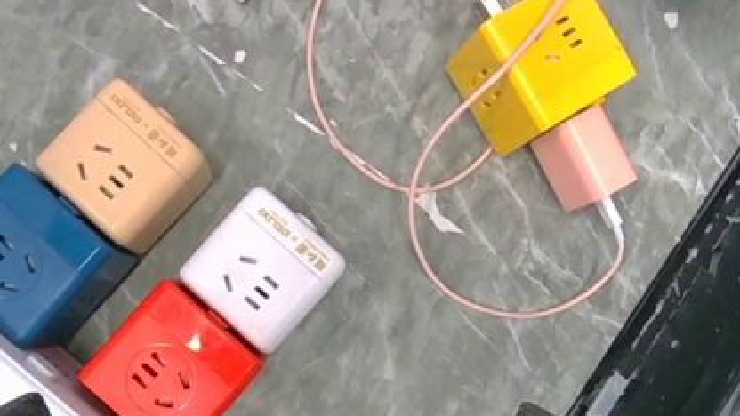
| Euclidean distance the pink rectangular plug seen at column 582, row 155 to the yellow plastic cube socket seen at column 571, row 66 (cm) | 4.2 |
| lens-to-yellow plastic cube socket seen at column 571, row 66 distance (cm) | 36.0 |
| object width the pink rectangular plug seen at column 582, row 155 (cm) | 3.8 |
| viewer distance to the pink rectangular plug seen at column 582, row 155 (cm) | 37.1 |
